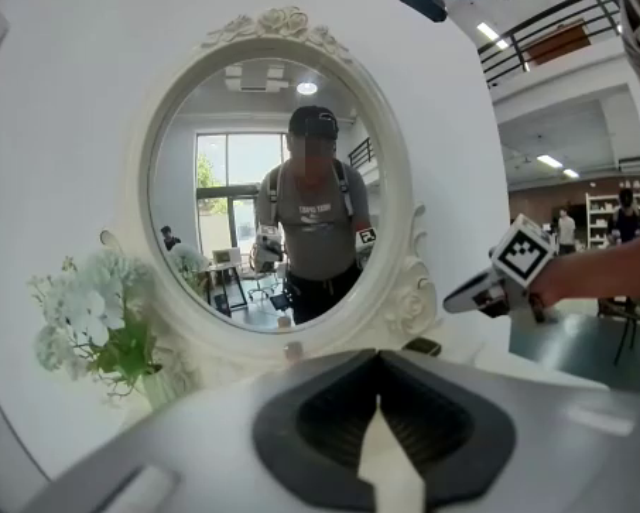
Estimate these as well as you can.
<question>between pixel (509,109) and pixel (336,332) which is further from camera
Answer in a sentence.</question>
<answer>Of pixel (509,109) and pixel (336,332), the one sitting further away is pixel (509,109).</answer>
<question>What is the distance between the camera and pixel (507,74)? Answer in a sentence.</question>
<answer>In camera coordinates, pixel (507,74) has a depth of 170.9 cm.</answer>
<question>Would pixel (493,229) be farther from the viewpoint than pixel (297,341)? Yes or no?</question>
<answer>yes</answer>
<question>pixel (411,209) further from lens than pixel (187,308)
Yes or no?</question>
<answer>yes</answer>
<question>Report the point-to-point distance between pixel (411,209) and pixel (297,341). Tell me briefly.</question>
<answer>Straight-line distance, pixel (411,209) to pixel (297,341): 36.7 cm.</answer>
